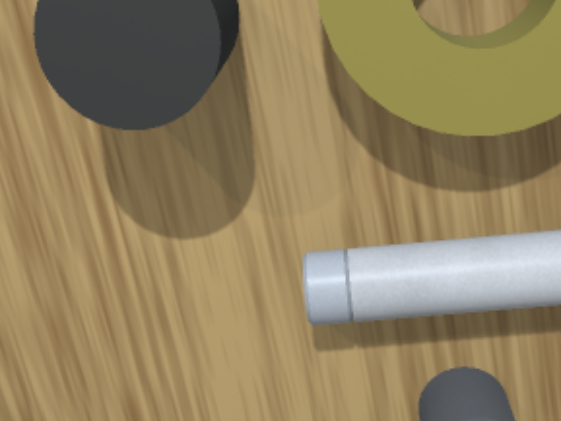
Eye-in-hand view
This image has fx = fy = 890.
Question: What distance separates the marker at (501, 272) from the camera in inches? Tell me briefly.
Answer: Its depth is about 8.0 inches.

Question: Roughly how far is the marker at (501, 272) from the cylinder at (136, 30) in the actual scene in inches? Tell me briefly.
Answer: ~3.9 inches

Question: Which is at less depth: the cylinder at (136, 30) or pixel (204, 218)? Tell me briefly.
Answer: I'd say the cylinder at (136, 30).

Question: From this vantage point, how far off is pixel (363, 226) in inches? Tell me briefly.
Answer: It's 8.7 inches away.

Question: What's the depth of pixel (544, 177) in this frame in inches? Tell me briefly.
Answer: Estimated at 8.4 inches.

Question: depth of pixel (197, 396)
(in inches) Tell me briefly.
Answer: Maybe 9.4 inches.

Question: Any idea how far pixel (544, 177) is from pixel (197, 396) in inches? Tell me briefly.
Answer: Around 4.2 inches.

